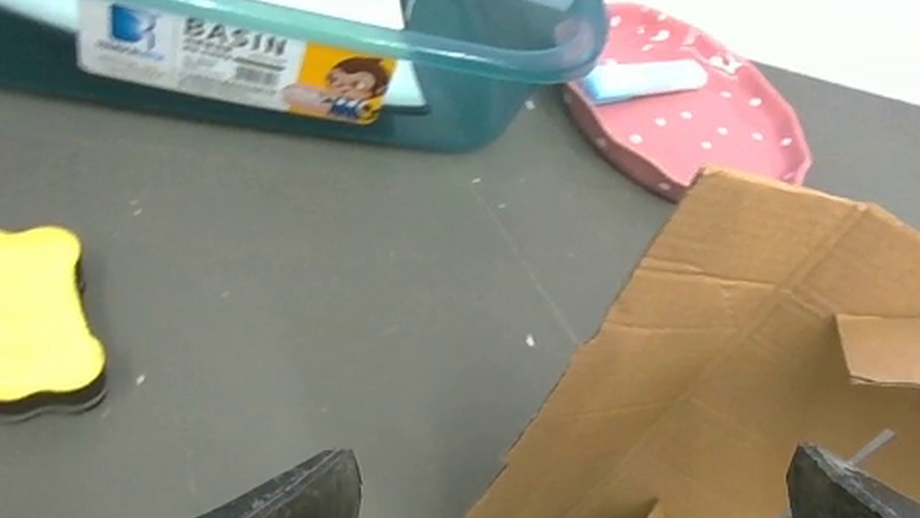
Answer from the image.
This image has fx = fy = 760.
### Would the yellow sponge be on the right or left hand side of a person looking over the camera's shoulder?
left

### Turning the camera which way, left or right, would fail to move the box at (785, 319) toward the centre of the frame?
left

